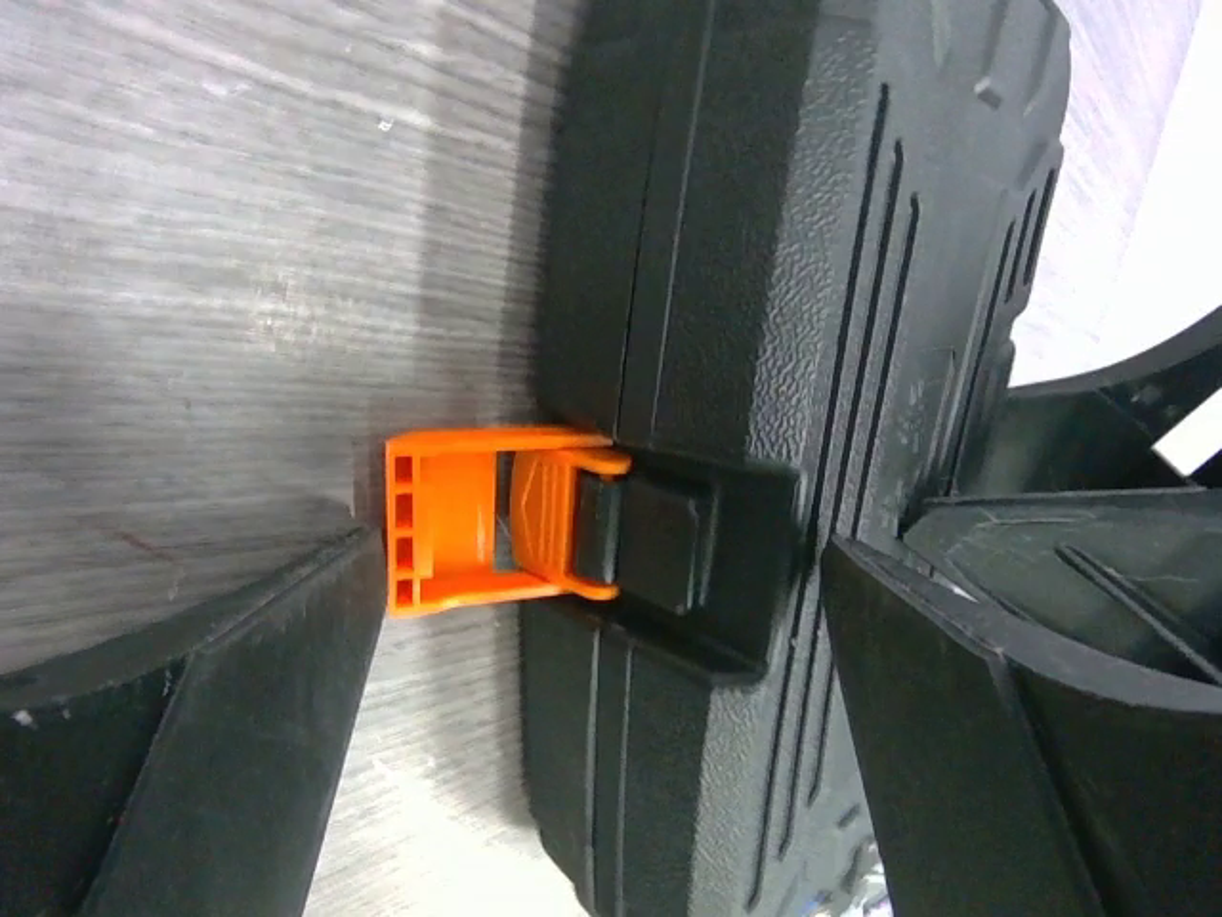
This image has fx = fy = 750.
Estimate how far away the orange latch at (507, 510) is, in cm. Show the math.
Physical size ≈ 3.6 cm
Opposite edges: (505, 428), (511, 600)
Size in the image = √((511 − 505)² + (600 − 428)²) = 172 px
Depth = focal length × physical size ÷ size in the image = 750 × 3.6 ÷ 172 = 15.7 cm
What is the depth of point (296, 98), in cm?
12.0
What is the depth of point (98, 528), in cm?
11.4
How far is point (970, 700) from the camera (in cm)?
8.8
